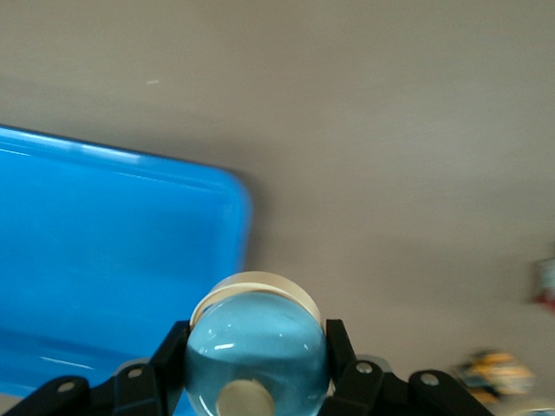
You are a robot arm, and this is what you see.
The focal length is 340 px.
the light blue dome bell at (258,350) / pixel (204,79) distance: 25.5 centimetres.
nearer item, pixel (389,151) vs the light blue dome bell at (258,350): The light blue dome bell at (258,350).
pixel (325,376) depth value: 13.1 centimetres.
3D distance between pixel (314,27) and pixel (371,23): 4.8 centimetres.
